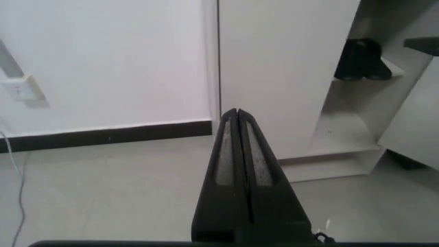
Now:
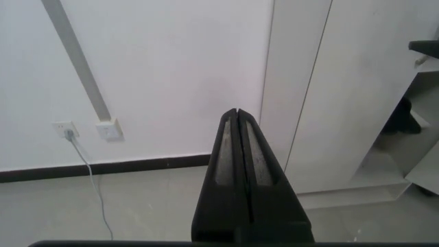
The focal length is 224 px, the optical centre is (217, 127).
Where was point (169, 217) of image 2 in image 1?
[99, 197]
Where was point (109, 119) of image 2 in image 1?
[21, 75]
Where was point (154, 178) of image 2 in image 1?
[91, 155]
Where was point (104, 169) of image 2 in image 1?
[31, 143]
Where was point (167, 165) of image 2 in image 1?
[107, 139]
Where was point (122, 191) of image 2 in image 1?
[50, 168]
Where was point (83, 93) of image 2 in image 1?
out of view
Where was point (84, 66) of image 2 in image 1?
out of view
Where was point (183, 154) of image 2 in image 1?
[124, 125]
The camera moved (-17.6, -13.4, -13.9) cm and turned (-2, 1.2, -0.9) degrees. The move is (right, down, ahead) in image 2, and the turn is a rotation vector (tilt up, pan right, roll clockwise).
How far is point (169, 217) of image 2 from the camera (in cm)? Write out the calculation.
Match in image 1: (99, 197)
Lens distortion: small
Corrected for the turn = (99, 197) rotated by (2, -1.2, 0.9) degrees = (93, 187)
Shift in x = 93 - 169 = -76 px
Pixels from centre = 93 - 217 = -124 px
Depth = (focal length · move right - pixels from centre · move ahead) / shift = (224 · (-17.6) - (-124) · (-13.9)) / (-76) = (-3942.4 - 1723.6) / (-76) = -5666 / (-76) = 74.6 cm
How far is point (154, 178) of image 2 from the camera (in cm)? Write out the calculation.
Match in image 1: (91, 155)
Lens distortion: small
Corrected for the turn = (91, 155) rotated by (2, -1.2, 0.9) degrees = (85, 145)
Shift in x = 85 - 154 = -69 px
Pixels from centre = 85 - 217 = -132 px
Depth = (focal length · move right - pixels from centre · move ahead) / shift = (224 · (-17.6) - (-132) · (-13.9)) / (-69) = (-3942.4 - 1834.8) / (-69) = -5777.2 / (-69) = 83.7 cm
